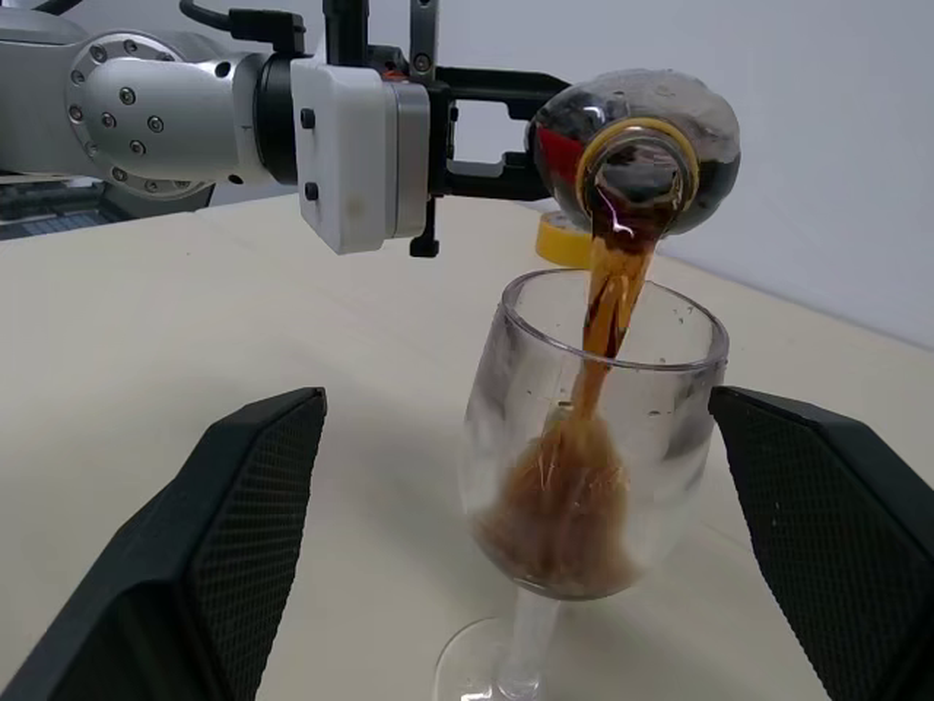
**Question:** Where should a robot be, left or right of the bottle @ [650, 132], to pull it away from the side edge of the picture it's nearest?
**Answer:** left

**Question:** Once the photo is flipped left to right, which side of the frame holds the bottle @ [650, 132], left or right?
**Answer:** left

